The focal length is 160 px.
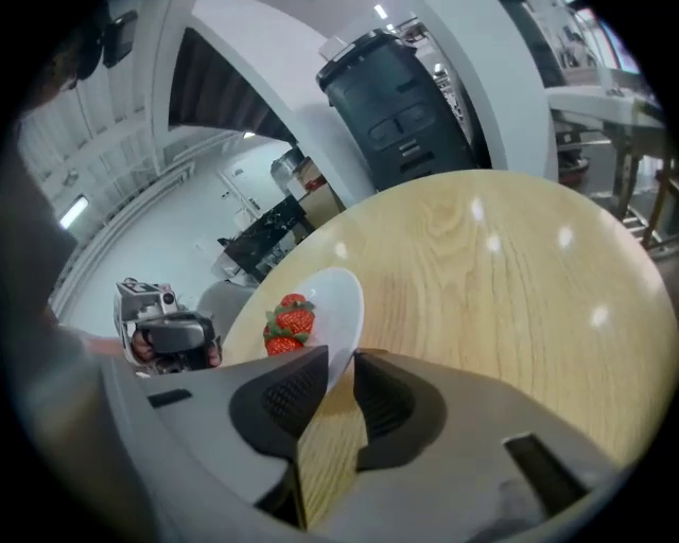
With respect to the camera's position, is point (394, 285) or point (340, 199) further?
point (340, 199)

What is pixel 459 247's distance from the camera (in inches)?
4.78

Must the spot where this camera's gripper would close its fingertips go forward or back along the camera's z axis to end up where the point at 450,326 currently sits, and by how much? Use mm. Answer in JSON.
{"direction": "back", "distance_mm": 20}

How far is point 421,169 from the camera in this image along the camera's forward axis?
686mm

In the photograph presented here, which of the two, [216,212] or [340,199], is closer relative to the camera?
[340,199]

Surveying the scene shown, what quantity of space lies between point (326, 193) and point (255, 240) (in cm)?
51.2

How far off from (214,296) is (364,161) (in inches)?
48.85

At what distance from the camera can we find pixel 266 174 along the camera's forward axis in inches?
122.05

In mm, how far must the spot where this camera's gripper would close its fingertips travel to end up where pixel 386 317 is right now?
47

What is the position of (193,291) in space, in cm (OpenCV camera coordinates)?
(-243.6, 34.8, 210.3)

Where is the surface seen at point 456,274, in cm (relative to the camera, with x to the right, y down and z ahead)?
(8.9, 0.3, 10.8)

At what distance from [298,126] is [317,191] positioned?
0.383 metres

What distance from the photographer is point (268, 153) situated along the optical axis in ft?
10.140

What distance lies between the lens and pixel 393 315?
11.7 cm

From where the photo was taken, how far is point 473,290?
0.091 meters

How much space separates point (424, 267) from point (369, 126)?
2.853ft

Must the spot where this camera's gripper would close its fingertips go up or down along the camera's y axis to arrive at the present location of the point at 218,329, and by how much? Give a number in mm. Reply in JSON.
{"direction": "down", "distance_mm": 211}

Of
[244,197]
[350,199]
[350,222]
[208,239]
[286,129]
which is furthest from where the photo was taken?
[244,197]

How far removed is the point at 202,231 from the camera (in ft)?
7.346

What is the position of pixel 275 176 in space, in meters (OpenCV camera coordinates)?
(-0.861, -1.233, 1.856)

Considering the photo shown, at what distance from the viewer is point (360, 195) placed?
944mm

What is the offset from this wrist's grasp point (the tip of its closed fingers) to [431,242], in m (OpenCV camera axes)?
(0.097, -0.081, 0.040)

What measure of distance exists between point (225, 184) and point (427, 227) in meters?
3.668

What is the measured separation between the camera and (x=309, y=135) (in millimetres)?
682

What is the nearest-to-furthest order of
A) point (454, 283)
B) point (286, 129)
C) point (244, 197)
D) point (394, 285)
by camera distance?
point (454, 283), point (394, 285), point (286, 129), point (244, 197)

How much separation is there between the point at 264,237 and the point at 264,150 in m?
3.788

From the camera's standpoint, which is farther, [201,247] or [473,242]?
[201,247]
